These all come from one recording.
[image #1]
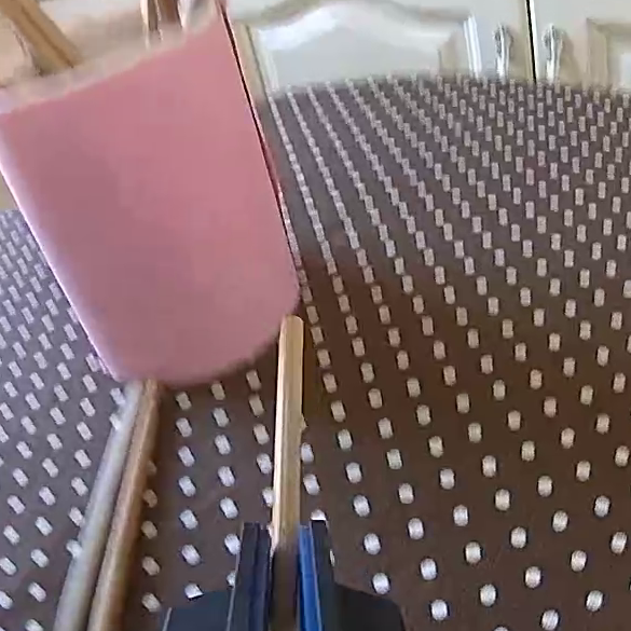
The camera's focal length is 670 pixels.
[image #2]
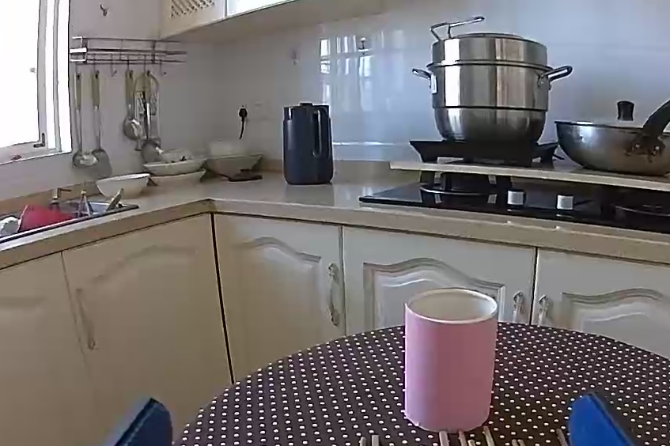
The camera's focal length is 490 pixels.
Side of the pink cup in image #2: right.
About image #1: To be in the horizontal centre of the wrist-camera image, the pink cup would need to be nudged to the right.
